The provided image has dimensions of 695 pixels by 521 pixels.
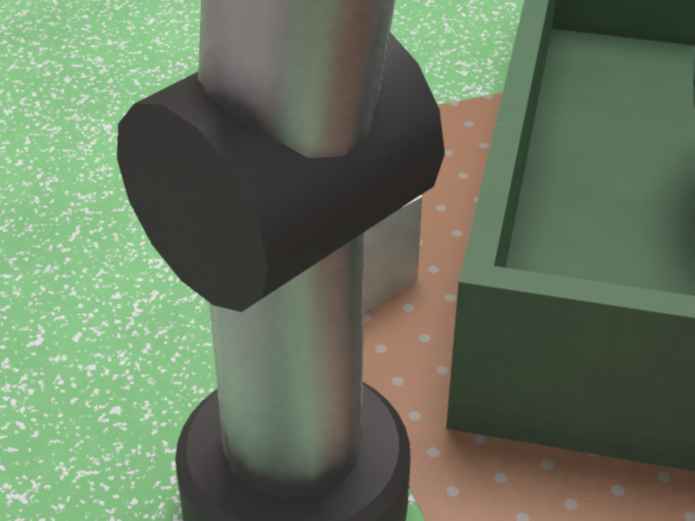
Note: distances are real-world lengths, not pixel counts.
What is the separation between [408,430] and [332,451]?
0.261ft

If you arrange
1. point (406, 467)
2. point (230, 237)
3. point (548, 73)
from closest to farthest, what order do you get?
point (230, 237) < point (406, 467) < point (548, 73)

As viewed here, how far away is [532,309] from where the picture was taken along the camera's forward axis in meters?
0.420

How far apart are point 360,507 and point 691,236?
8.92 inches

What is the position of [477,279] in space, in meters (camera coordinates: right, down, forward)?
(0.044, 0.006, 0.420)

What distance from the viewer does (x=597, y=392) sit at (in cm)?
43.9

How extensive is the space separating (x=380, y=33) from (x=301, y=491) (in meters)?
0.168

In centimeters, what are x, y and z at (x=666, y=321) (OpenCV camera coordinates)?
(10.5, 2.0, 41.1)

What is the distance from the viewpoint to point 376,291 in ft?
1.686

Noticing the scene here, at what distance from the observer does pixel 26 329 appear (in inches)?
20.02

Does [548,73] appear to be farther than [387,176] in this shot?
Yes

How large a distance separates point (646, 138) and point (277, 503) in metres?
0.295

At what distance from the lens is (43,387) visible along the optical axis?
0.485 meters

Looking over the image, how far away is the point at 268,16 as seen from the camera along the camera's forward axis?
0.278m

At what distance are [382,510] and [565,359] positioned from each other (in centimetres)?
8.4

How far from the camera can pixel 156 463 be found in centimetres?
45.7

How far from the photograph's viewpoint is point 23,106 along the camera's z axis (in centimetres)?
62.7

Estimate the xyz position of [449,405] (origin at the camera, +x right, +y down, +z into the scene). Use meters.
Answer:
(0.038, 0.053, 0.460)

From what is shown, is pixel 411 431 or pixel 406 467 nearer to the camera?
pixel 406 467

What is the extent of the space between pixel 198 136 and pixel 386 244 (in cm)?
20.8

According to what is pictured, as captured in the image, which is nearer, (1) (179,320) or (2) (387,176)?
(2) (387,176)

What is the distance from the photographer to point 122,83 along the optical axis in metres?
0.642

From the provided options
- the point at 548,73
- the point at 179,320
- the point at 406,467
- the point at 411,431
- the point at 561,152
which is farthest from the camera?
the point at 548,73
